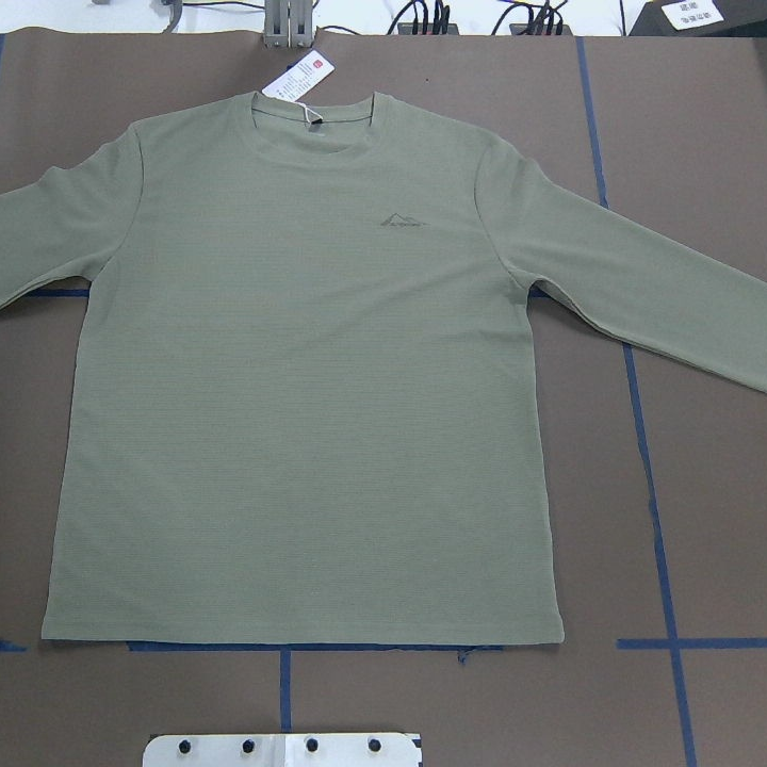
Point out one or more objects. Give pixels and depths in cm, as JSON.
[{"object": "olive green long-sleeve shirt", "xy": [303, 406], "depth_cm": 85.0}, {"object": "white paper hang tag", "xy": [307, 71], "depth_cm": 101.9}, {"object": "black labelled box", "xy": [655, 18], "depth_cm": 111.2}, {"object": "aluminium frame post", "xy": [288, 22], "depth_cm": 99.0}]
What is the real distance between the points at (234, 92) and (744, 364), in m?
0.721
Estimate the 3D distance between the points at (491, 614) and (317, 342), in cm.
35.2
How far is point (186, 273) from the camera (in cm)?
90.3
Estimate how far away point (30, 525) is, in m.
0.797
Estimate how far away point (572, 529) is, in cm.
80.2
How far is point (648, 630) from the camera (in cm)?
76.5
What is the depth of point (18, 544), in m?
0.789
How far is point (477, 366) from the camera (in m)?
0.864
